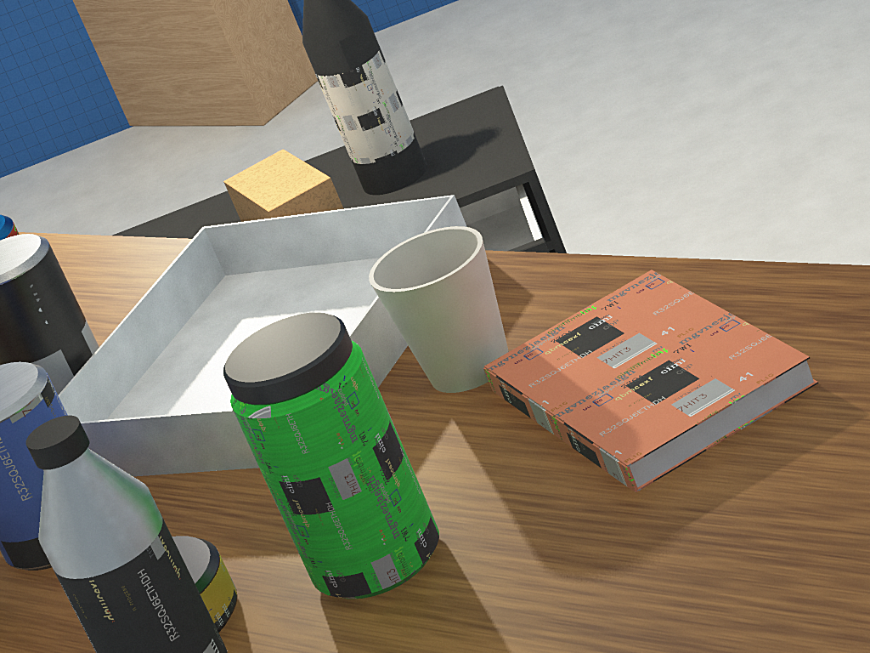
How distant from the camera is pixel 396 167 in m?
2.88

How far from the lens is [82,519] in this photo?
1356 millimetres

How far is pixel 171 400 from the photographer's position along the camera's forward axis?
68.71 inches

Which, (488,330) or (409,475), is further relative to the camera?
(488,330)

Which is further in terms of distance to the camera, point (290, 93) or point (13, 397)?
point (290, 93)

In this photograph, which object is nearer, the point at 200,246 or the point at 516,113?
the point at 200,246

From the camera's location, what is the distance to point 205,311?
1.85 metres

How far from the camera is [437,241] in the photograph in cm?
163.6

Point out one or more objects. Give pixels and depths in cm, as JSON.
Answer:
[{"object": "jar", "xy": [330, 456], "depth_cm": 140.7}, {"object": "book", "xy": [649, 378], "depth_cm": 151.5}]

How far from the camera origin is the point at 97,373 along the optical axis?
175.2 cm

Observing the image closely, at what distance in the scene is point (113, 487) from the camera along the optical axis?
4.473ft

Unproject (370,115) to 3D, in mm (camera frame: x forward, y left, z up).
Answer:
(2854, 70, 228)

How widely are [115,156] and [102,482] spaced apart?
3247mm

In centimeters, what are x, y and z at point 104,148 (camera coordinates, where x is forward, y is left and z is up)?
(461.4, 57.7, 31.1)

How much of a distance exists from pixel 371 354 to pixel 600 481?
0.785ft

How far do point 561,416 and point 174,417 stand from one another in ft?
0.86

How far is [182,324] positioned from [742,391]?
0.51m

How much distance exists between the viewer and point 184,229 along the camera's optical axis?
301.5cm
